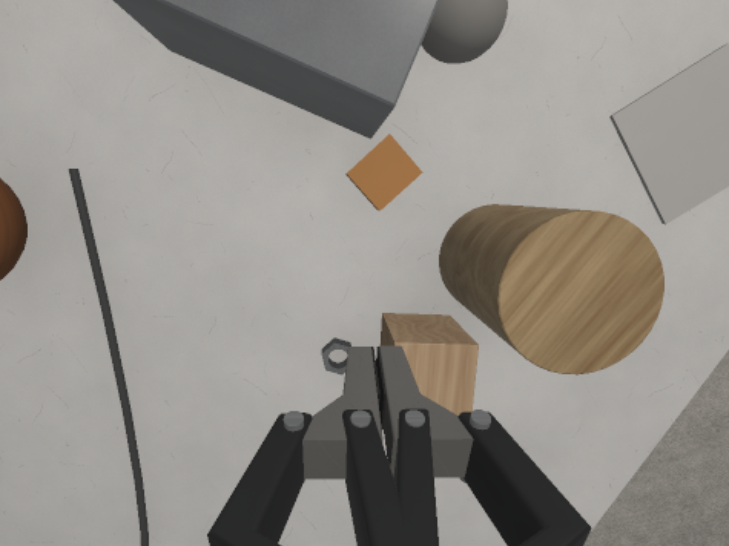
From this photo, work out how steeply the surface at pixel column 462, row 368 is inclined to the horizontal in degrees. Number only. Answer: 0
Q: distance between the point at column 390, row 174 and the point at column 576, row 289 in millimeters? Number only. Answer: 98
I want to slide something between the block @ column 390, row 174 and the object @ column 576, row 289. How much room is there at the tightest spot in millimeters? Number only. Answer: 32
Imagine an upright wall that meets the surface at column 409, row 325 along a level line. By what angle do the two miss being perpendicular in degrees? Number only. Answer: 90
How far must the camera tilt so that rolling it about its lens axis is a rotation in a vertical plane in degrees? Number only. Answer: 78
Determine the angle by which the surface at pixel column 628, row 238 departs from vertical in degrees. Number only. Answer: 90
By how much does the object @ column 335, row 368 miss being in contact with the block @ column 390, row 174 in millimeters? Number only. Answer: 73
